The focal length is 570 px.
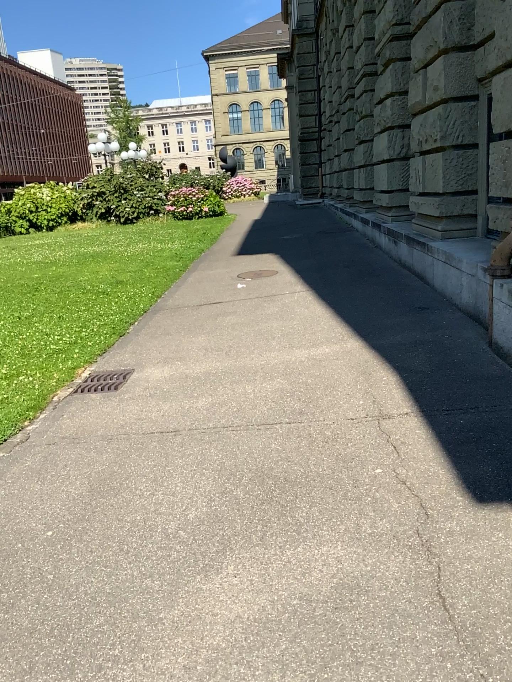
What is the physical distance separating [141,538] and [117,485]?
54cm

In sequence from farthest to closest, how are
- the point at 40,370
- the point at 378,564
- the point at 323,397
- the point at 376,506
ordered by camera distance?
the point at 40,370
the point at 323,397
the point at 376,506
the point at 378,564

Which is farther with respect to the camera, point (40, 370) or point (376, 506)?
point (40, 370)

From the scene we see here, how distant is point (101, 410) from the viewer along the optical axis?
4.04 meters

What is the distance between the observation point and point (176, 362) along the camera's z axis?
4922 millimetres

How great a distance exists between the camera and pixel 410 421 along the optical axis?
3.33 metres

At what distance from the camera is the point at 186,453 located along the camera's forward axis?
327 centimetres

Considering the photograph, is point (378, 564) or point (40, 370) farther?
point (40, 370)

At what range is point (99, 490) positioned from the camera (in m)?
2.93

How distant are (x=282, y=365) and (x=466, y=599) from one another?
2.77 m

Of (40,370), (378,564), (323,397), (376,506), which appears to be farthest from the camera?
(40,370)

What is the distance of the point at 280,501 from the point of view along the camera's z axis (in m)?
2.67

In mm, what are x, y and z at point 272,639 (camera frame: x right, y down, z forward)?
(57, 1011, 1871)

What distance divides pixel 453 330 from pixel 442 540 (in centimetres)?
292

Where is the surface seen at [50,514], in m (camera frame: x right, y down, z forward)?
(-0.99, 0.88, 2.75)

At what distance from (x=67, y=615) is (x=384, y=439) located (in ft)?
5.98

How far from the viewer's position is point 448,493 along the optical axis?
2555 mm

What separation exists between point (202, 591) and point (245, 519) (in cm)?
48

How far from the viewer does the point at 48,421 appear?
3.93 m

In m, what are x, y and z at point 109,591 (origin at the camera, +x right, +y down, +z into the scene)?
(-0.56, 0.99, 2.17)

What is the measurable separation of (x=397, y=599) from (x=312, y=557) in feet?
1.26

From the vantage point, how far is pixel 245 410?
150 inches
